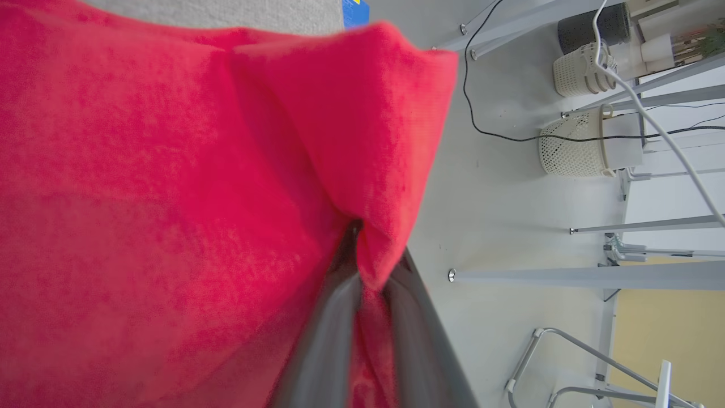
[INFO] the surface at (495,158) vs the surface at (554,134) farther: surface at (554,134)
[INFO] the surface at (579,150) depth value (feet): 4.2
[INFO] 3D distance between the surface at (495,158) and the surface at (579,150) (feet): 1.7
